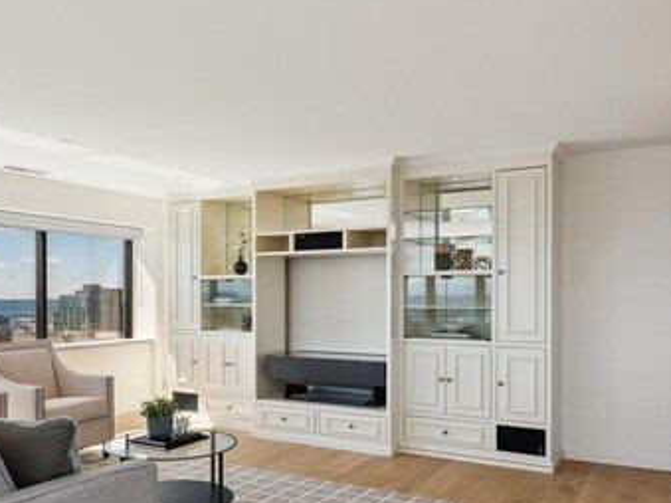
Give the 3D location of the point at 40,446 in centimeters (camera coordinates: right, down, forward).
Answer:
(-99, 65, 200)

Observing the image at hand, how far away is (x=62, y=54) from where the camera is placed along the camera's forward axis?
2.88m

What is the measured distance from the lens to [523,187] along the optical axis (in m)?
4.93

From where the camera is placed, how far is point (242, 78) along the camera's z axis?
10.6 feet

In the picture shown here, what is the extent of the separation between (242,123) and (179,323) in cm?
305

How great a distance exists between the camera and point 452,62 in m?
3.11

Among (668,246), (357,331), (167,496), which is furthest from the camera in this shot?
(357,331)

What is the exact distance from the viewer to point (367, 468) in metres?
4.70

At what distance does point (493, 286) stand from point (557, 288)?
18.9 inches

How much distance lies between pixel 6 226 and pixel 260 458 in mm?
3090

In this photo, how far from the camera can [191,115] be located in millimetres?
3864

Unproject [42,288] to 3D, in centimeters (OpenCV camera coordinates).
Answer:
(-284, 36, 588)

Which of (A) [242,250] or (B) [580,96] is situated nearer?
(B) [580,96]

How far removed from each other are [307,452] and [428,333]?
1.41 m

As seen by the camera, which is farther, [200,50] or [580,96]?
[580,96]

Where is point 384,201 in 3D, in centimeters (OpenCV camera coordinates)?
(42, -43, 564)

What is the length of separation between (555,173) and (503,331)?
125 centimetres

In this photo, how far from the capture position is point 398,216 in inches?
210

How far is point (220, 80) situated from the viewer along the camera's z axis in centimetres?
326

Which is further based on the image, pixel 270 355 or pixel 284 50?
pixel 270 355

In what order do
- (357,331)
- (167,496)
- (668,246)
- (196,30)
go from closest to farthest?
(196,30)
(167,496)
(668,246)
(357,331)

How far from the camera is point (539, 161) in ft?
16.0

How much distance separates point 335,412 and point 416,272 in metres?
1.38
